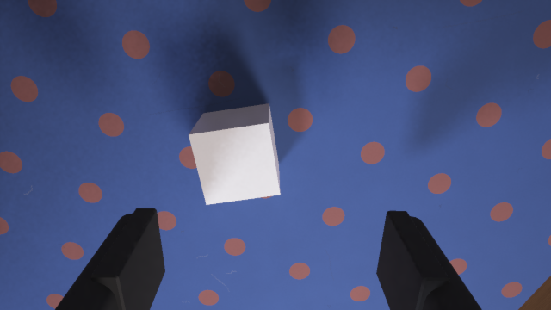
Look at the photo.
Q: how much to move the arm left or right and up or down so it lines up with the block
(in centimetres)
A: 1 centimetre to the left and 2 centimetres up
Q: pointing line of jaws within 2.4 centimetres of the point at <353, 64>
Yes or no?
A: no
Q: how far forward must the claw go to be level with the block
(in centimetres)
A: 2 centimetres
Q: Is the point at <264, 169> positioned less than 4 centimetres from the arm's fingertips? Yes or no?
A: yes
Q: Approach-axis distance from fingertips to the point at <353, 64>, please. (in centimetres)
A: 5 centimetres
